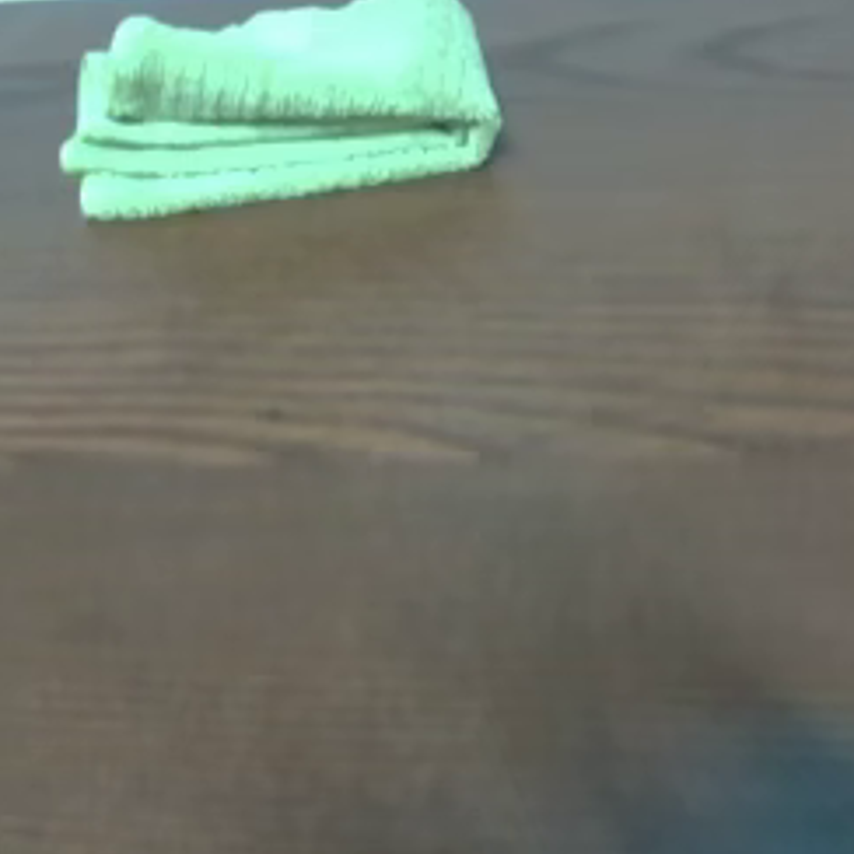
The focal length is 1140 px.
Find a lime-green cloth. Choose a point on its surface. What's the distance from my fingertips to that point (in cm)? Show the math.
Where the fingertips would meet: at (476, 813), depth ≈ 9.5 cm
Lime-green cloth: at (313, 99), depth ≈ 41.9 cm
Forward = object depth - fingertip depth = 41.9 - 9.5 = 32.4 cm
Right of the fingertips ≈ -6.3 cm
Down from the fingertips ≈ -14.8 cm
Distance = √(forward² + right² + down²) = √(32.4² + (-6.3)² + (-14.8)²) = 36.2 cm
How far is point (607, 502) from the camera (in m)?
0.308
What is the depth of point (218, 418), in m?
0.345
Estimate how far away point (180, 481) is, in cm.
32.6
